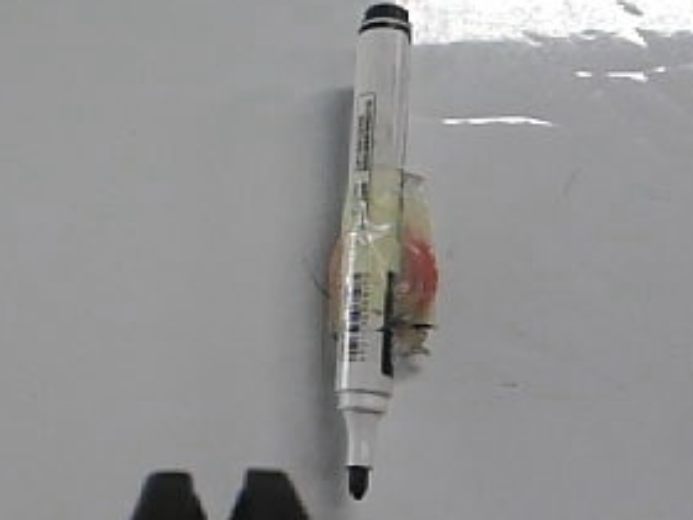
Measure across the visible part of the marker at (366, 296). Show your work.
Actual size ≈ 14.1 cm
Endpoints: (354, 498), (385, 4)
Size in the image = √((385 − 354)² + (498 − 4)²) = 495 px
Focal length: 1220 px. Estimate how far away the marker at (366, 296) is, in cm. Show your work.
Distance = focal length × actual size / size in the image = 1220 × 14.1 / 495 = 34.8 cm
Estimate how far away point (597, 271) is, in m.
0.345
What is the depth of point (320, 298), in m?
0.345
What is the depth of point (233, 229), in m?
0.353
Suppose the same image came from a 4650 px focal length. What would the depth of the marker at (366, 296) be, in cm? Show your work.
Distance = focal length × actual size / size in the image = 4650 × 14.1 / 495 = 132.5 cm
